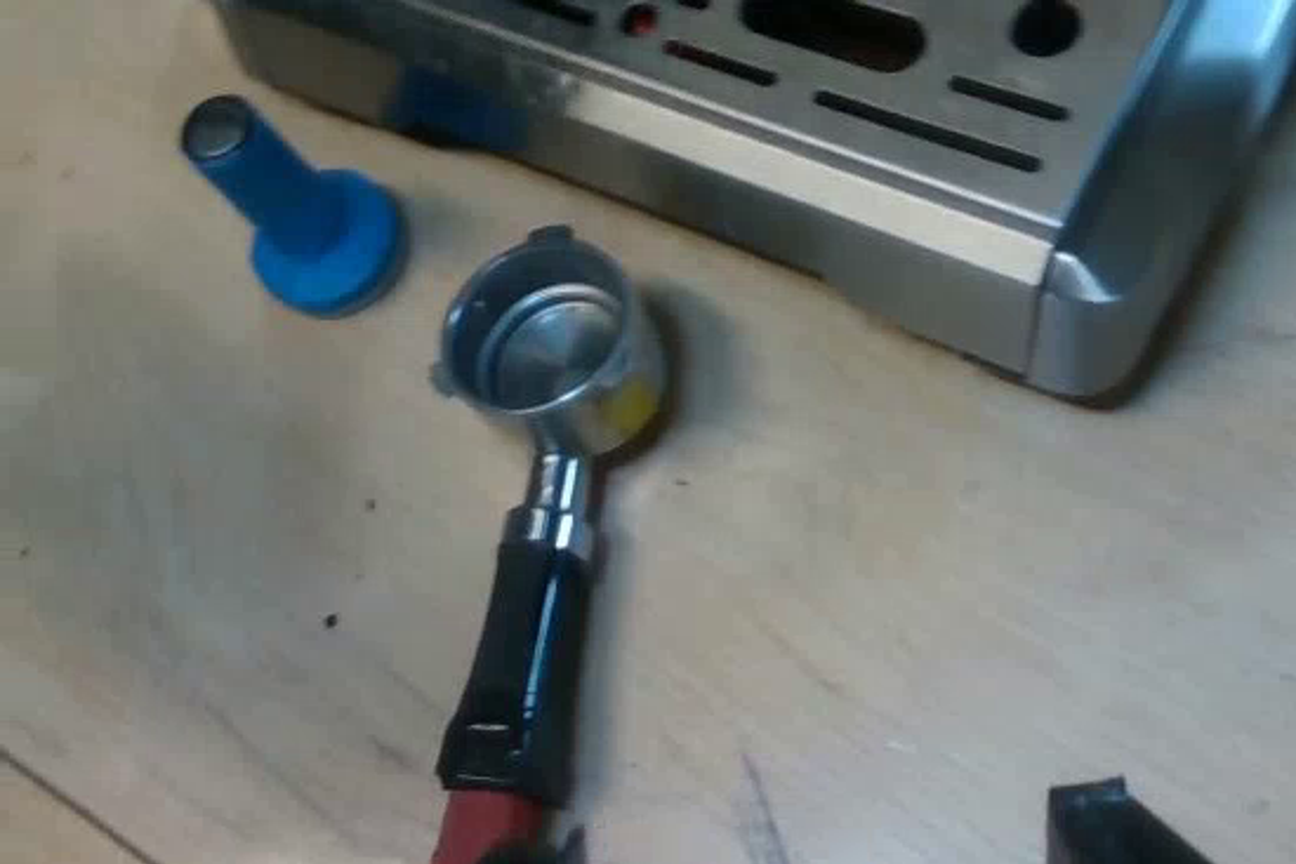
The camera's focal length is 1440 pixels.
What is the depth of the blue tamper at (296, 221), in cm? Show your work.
Actual span ≈ 7.4 cm
Edge pixels: (182, 150), (394, 283)
Span in pixels = √((394 - 182)² + (283 - 150)²) = 250 px
Distance = focal length × actual span / span in pixels = 1440 × 7.4 / 250 = 42.6 cm
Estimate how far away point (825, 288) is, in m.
0.43
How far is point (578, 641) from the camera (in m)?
0.41
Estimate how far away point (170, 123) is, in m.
0.51
